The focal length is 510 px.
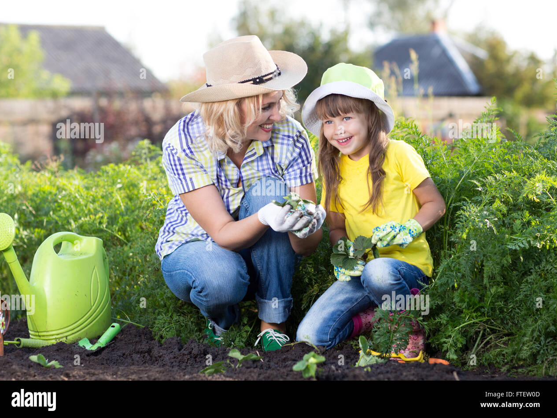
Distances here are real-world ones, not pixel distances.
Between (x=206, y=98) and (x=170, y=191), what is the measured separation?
0.95 m

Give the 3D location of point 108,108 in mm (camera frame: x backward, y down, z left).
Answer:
(-11503, -2251, 3811)

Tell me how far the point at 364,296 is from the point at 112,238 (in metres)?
1.66

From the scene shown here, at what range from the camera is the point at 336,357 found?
85.0 inches

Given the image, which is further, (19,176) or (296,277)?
(19,176)

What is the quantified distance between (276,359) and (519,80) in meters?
20.1

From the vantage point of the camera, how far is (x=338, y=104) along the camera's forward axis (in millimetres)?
2357

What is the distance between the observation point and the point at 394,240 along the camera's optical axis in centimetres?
215

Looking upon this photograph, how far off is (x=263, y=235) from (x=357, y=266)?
45 cm

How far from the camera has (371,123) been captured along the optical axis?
7.91ft

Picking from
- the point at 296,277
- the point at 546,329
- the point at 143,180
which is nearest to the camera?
the point at 546,329

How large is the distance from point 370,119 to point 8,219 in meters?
1.71

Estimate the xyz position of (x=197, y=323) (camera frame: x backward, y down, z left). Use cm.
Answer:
(-266, 60, 42)

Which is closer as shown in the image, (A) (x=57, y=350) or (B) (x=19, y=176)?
(A) (x=57, y=350)

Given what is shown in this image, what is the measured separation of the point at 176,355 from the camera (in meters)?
2.24

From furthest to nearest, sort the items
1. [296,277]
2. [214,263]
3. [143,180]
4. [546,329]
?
[143,180] > [296,277] > [214,263] > [546,329]

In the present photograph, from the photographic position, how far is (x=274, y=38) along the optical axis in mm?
22659

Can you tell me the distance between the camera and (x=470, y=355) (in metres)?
2.02

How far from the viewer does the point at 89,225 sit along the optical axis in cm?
309

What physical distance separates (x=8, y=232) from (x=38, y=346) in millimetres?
552

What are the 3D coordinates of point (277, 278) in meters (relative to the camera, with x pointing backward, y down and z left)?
(-2.39, 0.32, 0.00)

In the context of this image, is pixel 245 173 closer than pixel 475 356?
No

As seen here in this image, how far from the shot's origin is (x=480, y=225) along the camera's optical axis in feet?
6.44
